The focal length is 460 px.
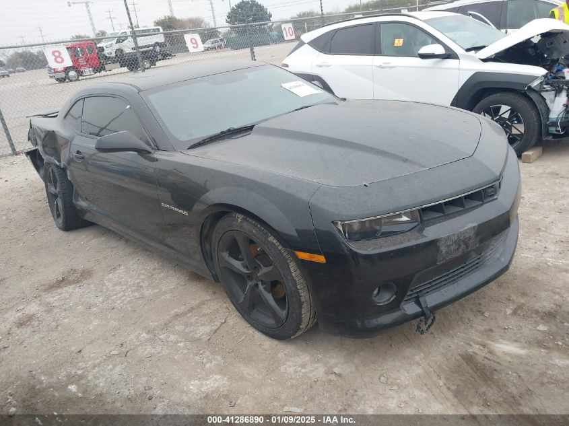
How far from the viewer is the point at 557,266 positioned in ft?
9.80

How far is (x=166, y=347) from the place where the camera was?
2.75m

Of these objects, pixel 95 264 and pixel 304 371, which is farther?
pixel 95 264

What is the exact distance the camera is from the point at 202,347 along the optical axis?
2695 millimetres

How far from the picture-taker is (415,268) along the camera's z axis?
2078 mm

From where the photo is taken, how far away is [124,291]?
11.5 feet

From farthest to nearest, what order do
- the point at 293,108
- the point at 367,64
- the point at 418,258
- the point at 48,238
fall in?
the point at 367,64 > the point at 48,238 > the point at 293,108 > the point at 418,258

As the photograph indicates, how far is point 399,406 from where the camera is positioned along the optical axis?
6.84 ft

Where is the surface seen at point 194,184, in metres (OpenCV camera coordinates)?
(-0.52, -0.17, 2.67)

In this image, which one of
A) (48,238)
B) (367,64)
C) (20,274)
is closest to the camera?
(20,274)

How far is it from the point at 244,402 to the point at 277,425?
23cm

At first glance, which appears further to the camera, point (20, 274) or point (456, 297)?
point (20, 274)

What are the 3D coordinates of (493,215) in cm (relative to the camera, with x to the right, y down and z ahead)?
(102, 1, 224)

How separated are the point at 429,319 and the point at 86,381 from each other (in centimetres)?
195

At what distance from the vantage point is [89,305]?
3.36 m

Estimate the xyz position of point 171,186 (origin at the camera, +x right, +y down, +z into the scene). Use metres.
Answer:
(-0.70, -0.17, 2.84)

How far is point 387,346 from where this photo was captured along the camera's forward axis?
8.17 ft

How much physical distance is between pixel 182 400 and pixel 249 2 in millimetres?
24947

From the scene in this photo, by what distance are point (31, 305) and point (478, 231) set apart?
3.18m

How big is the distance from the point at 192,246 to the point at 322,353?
105 cm

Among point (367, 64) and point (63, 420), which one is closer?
point (63, 420)

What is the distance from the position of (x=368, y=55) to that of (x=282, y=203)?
434 centimetres

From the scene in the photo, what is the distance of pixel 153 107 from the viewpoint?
3137mm
